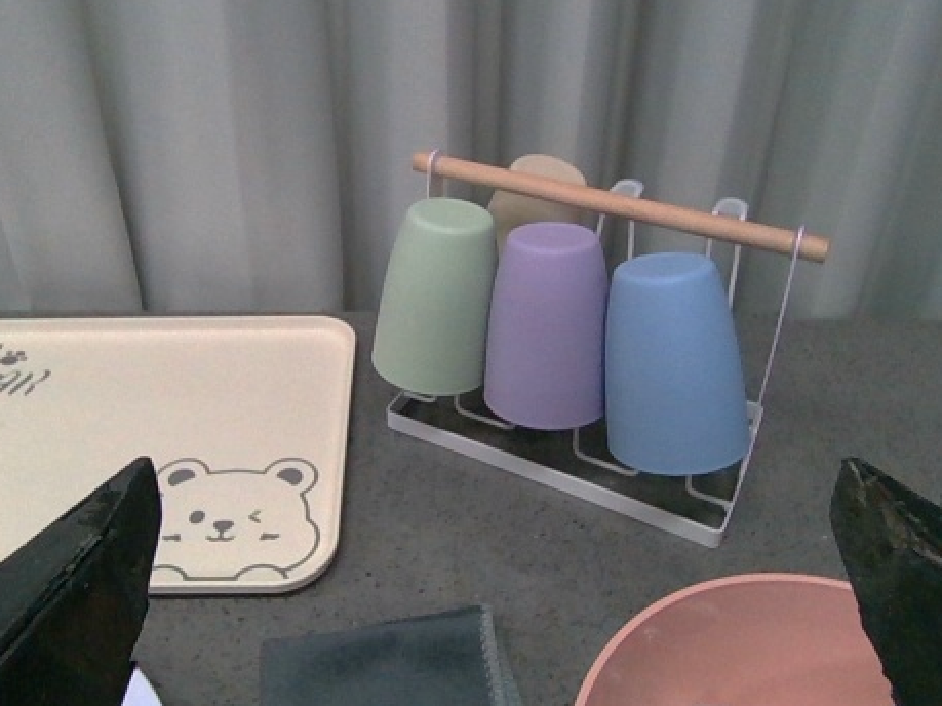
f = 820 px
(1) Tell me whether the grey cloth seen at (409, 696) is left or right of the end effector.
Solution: left
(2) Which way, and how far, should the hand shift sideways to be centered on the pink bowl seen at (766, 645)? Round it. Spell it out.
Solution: right: fourteen centimetres
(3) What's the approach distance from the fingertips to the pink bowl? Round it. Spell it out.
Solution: fifteen centimetres
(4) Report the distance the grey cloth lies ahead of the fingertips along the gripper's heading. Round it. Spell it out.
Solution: sixteen centimetres
